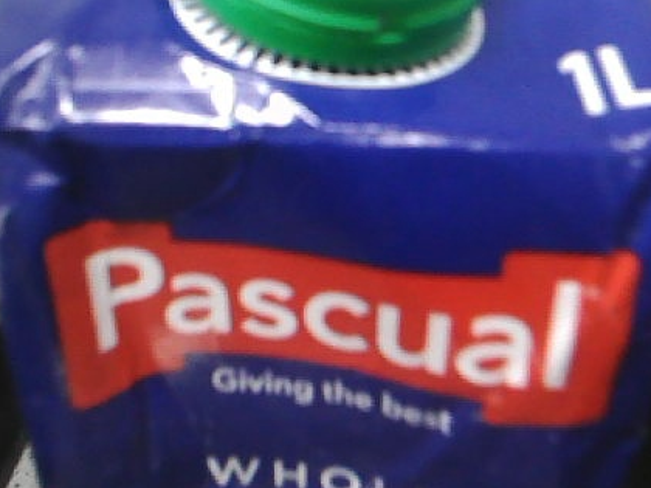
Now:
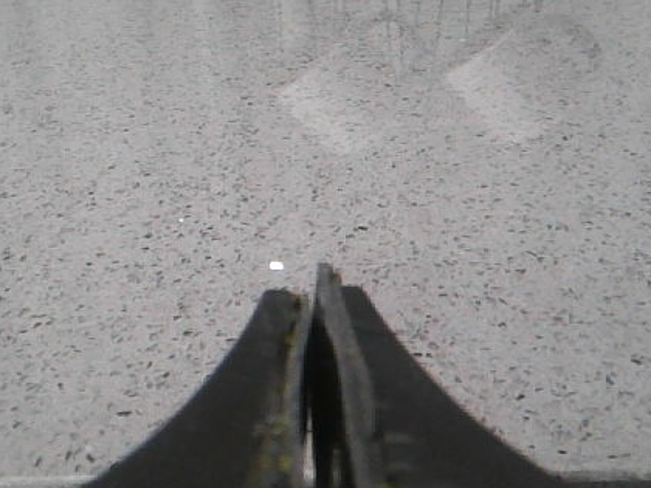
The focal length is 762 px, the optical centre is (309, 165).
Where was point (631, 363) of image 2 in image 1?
out of view
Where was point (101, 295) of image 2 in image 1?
out of view
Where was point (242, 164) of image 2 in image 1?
out of view
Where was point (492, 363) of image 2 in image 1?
out of view
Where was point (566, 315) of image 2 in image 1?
out of view
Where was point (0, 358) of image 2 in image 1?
out of view
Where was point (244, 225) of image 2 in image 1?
out of view
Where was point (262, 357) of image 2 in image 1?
on the gripper
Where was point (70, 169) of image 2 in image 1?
out of view
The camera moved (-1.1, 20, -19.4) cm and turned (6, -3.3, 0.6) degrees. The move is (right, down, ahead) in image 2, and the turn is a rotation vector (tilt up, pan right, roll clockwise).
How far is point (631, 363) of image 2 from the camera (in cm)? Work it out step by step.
In image 1: out of view, so can't triangulate
Estimated depth ≈ 19.8 cm
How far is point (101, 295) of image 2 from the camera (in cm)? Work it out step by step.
In image 1: out of view, so can't triangulate
Estimated depth ≈ 23.2 cm
